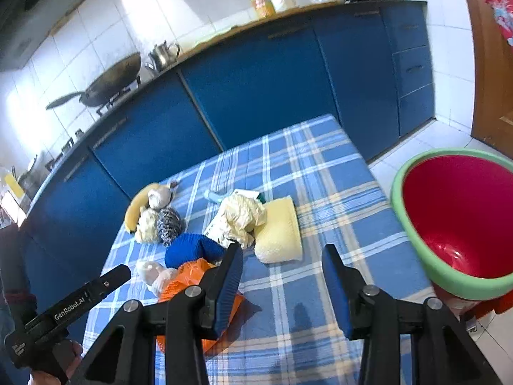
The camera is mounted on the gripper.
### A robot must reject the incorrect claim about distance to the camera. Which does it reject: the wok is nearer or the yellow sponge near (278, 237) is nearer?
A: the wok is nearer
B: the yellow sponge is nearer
A: the wok is nearer

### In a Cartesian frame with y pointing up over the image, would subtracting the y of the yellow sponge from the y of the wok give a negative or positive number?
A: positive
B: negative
A: positive

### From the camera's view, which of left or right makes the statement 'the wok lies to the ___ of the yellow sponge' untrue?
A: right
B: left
A: right

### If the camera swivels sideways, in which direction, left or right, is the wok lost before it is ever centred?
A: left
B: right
B: right

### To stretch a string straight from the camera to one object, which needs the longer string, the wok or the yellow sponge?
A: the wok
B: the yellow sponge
A: the wok

